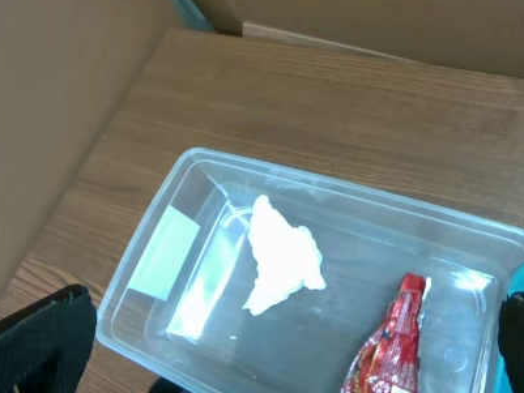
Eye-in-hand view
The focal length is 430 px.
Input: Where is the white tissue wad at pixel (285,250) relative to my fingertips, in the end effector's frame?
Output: left 1.2 centimetres, then down 17.6 centimetres, then forward 24.5 centimetres
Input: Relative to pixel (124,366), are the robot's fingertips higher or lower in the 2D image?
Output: higher
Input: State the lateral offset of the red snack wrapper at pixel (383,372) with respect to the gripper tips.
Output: right 6.9 centimetres
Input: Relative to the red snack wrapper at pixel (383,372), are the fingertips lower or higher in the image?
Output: higher
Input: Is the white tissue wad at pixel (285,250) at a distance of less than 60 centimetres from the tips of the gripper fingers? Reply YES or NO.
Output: YES
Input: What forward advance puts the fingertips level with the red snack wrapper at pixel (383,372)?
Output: ~16.2 centimetres
